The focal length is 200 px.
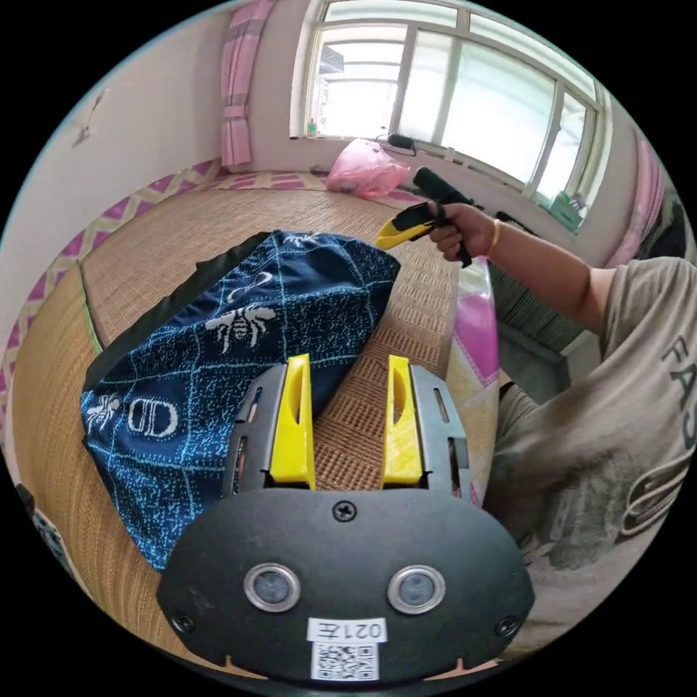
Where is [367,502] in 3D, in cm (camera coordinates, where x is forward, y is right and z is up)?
(4.7, 0.4, -4.0)

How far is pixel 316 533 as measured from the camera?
3.9 cm

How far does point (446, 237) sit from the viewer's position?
24.4cm

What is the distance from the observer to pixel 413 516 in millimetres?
43

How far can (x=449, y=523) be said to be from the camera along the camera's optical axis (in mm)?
40

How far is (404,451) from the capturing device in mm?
67

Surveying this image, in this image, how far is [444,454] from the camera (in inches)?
2.58

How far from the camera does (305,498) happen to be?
4.7 centimetres

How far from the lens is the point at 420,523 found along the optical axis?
1.61 inches

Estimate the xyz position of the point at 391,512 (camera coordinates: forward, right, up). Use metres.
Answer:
(0.044, 0.011, -0.041)

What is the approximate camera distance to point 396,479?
6.0cm

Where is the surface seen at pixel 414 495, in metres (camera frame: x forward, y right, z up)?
(0.047, 0.018, -0.039)

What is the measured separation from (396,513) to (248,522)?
40mm

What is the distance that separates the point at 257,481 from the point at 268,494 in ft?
0.042
